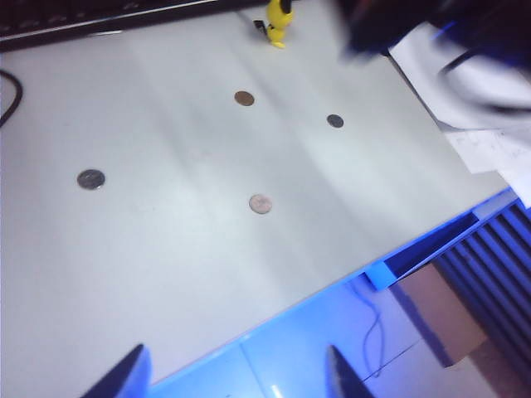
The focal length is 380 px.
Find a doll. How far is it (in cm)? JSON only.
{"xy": [278, 20], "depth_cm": 42.0}
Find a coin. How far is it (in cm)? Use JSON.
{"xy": [242, 99], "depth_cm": 38.1}
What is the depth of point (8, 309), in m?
0.226
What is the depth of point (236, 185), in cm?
32.0
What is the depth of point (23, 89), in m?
0.316
